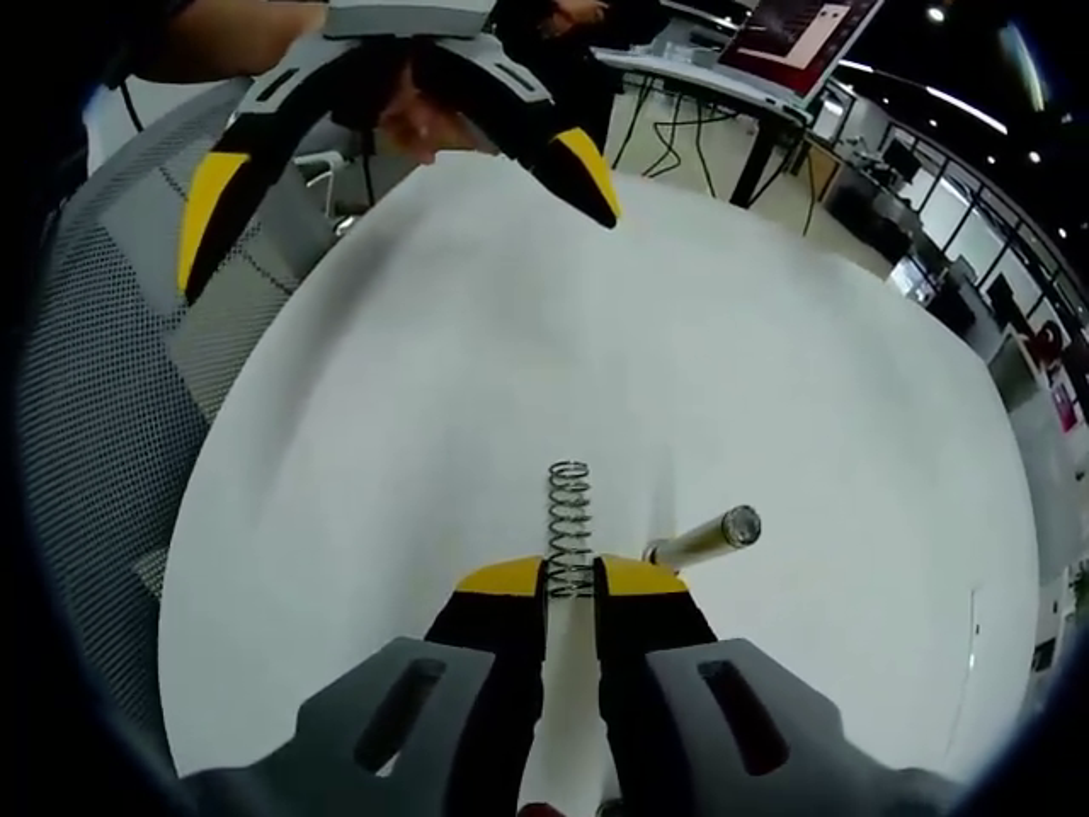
Along the camera's viewing axis, the upright pin at pixel (x=701, y=542) is 9 cm out.
The range from the camera to the spring at pixel (x=569, y=511) is 13 cm.
